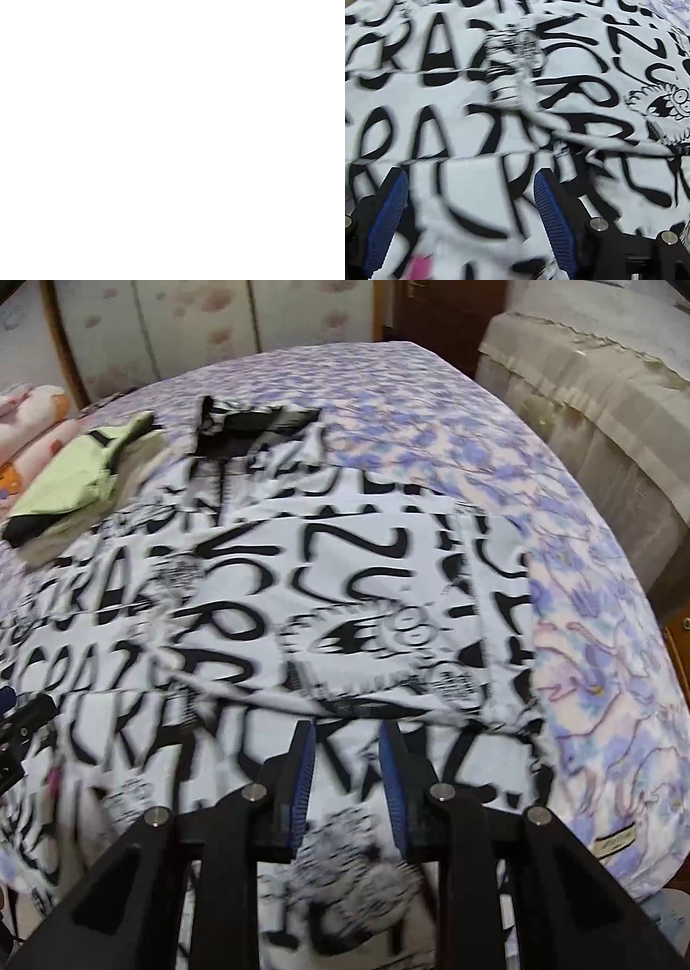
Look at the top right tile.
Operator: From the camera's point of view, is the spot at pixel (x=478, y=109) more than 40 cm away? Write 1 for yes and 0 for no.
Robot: 0
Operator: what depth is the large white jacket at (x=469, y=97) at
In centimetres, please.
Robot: Looks like 25.7 cm.
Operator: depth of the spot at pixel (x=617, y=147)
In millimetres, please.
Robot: Depth: 254 mm.
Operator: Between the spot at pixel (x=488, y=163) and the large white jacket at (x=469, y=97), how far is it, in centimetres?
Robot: My estimate is 7.5 cm.
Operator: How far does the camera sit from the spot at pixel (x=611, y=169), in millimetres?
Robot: Close to 257 mm.
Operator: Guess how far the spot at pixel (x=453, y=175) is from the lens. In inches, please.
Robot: The camera is 8.4 in from the spot at pixel (x=453, y=175).
